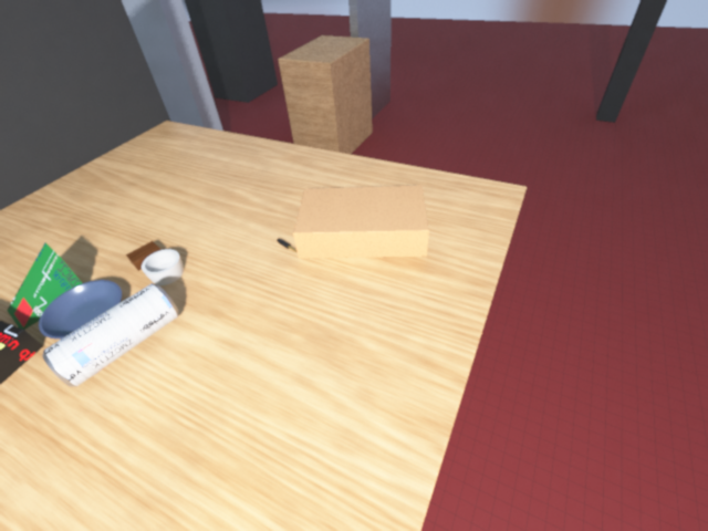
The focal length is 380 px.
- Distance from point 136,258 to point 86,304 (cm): 8.9
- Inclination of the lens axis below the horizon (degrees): 44
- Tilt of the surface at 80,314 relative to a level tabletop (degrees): 0
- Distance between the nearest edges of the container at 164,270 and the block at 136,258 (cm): 1.6
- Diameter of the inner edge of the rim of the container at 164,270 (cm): 4.3
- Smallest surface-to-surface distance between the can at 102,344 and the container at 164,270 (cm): 3.3
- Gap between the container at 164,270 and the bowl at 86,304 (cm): 3.5
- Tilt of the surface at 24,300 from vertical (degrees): 54
